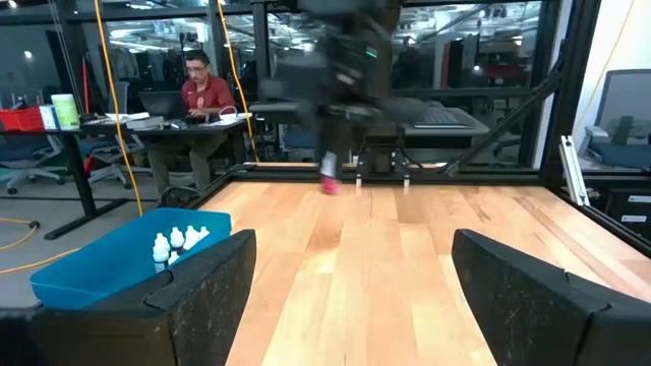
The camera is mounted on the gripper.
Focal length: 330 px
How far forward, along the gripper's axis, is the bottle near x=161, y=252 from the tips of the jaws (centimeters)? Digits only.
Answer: 25.7
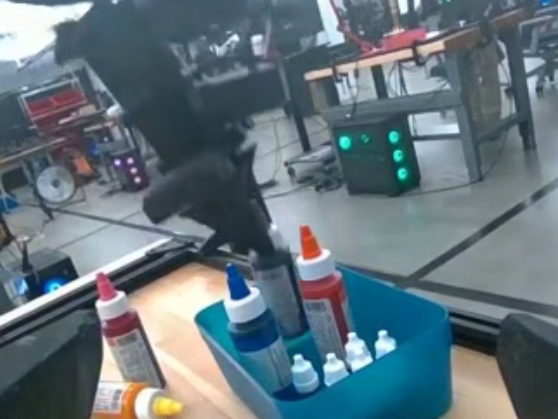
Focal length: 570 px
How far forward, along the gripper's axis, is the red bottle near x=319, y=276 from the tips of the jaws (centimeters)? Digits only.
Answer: 26.1
